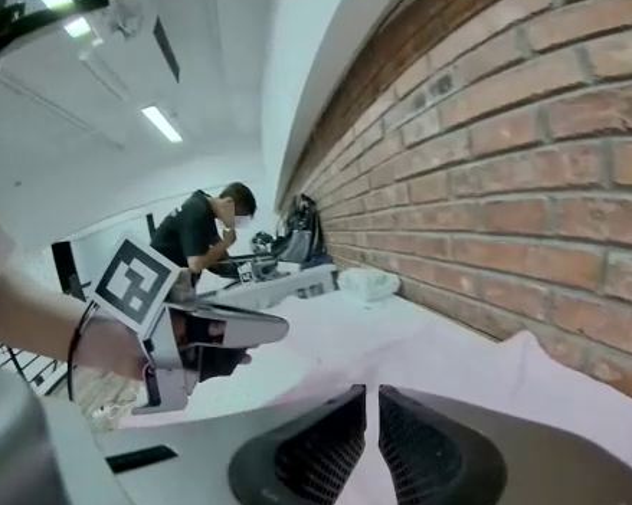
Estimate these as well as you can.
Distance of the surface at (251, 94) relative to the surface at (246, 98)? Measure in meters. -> 0.12 meters
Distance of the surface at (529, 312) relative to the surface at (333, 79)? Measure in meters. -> 0.78 meters
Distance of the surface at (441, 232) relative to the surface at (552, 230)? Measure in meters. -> 0.20 meters
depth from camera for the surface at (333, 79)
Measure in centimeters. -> 60 centimeters
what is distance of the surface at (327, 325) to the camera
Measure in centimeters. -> 46 centimeters
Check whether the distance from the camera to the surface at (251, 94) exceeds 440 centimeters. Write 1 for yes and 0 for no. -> 0
